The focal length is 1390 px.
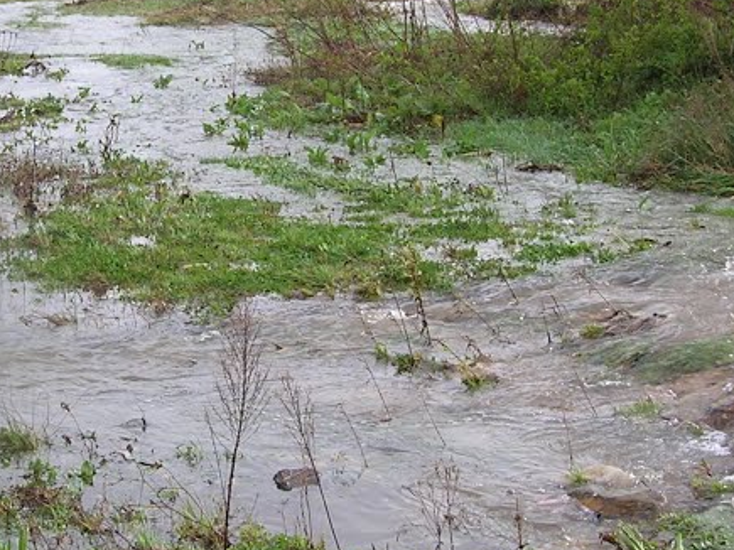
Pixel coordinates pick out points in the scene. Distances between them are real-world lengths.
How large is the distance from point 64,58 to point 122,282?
14.0m

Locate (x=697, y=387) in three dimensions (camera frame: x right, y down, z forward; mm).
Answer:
(1673, 564, 7335)

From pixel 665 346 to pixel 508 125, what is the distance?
717cm

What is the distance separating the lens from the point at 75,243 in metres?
10.2

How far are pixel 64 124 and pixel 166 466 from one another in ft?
32.5

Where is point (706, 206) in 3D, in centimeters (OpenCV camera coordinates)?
(264, -55, 1120)

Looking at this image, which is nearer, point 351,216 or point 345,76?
point 351,216

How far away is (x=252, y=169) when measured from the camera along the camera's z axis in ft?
43.1

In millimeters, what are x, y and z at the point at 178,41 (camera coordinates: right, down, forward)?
(-3458, -4286, 25061)

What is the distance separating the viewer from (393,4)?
84.9 ft

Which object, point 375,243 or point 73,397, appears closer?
point 73,397

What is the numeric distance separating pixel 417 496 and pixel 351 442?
2.30 ft

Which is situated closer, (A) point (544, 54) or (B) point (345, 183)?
(B) point (345, 183)

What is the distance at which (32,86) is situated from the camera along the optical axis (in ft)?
61.6

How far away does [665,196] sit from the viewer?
1175cm

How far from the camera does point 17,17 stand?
31.4 meters

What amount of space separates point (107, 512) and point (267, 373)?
6.35 feet

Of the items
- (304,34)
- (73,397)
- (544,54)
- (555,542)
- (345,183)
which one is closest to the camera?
(555,542)

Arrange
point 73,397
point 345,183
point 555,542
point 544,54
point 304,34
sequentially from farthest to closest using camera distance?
point 304,34
point 544,54
point 345,183
point 73,397
point 555,542

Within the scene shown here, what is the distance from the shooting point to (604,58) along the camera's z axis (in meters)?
15.4

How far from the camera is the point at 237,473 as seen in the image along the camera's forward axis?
6.38 m

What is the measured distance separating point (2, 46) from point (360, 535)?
2041 centimetres

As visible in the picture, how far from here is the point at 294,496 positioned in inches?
240
